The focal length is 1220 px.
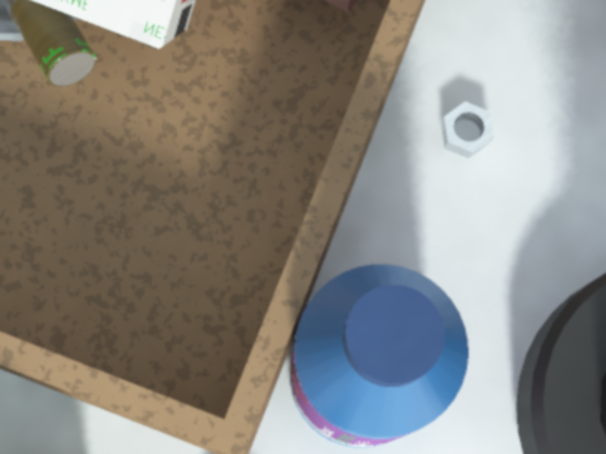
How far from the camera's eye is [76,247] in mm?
497

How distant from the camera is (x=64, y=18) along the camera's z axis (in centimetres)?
47.5

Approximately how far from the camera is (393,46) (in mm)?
444

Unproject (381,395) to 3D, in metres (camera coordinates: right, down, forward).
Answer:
(0.025, 0.053, 0.381)

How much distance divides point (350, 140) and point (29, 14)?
0.458 feet

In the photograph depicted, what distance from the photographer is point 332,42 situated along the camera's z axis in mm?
520

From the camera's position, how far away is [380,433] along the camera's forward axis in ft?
1.30

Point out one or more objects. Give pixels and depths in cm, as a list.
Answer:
- nut (469, 115): 51.1 cm
- bottle (377, 356): 36.4 cm

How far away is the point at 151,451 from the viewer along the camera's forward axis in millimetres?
483

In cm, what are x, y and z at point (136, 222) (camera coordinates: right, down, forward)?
(-6.9, -0.2, 50.0)

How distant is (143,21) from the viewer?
1.482 feet

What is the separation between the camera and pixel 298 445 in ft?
1.59
